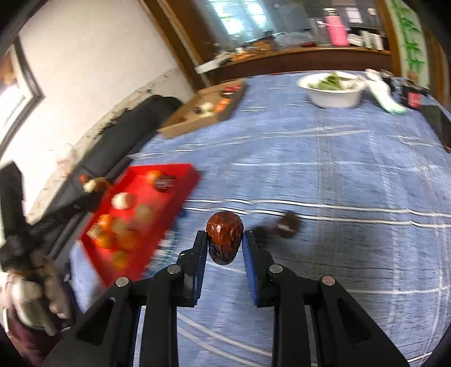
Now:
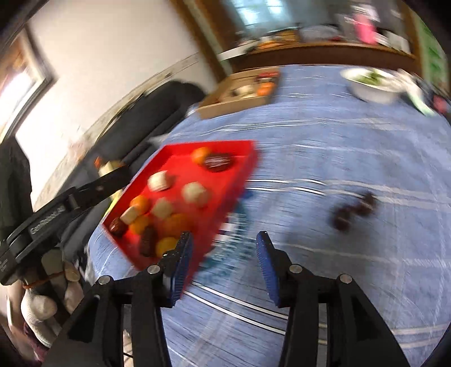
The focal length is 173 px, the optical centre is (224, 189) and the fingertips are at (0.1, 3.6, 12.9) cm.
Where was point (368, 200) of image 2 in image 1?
[289, 220]
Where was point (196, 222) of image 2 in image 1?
[143, 238]
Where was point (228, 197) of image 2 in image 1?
[167, 217]
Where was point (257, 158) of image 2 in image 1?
[197, 178]
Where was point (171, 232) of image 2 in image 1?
[121, 246]
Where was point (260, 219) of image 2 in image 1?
[188, 237]
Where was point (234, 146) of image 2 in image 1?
[176, 169]
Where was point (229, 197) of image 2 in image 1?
[168, 216]
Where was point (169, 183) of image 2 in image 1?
[128, 203]
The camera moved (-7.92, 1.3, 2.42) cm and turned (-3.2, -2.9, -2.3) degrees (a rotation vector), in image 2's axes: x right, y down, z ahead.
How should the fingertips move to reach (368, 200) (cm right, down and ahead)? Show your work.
In image 1: (289, 220)
Lens distortion: too large to triangulate
Depth ≈ 14.2 cm
Right of the camera ≈ 15.8 cm
Down from the camera ≈ 1.2 cm
Offset = (right, down, depth) − fingertips = (15.8, 1.2, 14.2) − (0.1, 3.6, 12.9) = (15.7, -2.4, 1.3) cm
Is that point where the fingertips would close? no
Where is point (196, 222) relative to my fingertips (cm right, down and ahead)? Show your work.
In image 1: (143, 238)
Lens distortion: too large to triangulate
Depth ≈ 22.7 cm
Right of the camera ≈ -3.9 cm
Down from the camera ≈ 4.3 cm
Offset = (right, down, depth) − fingertips = (-3.9, 4.3, 22.7) − (0.1, 3.6, 12.9) = (-4.0, 0.7, 9.8) cm
Is that point where the fingertips would close? no
